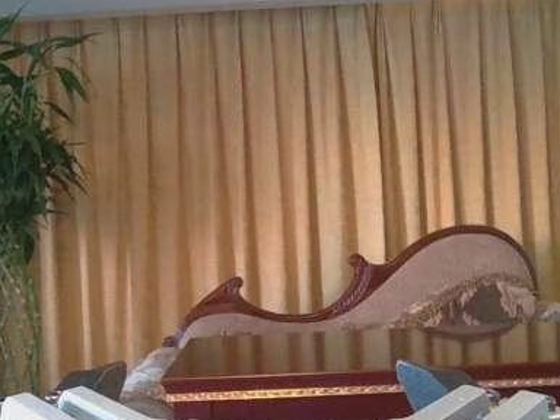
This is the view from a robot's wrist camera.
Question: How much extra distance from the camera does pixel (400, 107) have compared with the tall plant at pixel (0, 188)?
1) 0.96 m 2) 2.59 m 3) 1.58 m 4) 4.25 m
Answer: 1) 0.96 m

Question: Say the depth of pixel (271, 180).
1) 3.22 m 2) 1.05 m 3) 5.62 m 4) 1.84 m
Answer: 1) 3.22 m

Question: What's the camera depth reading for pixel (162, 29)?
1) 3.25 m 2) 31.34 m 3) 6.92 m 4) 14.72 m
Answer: 1) 3.25 m

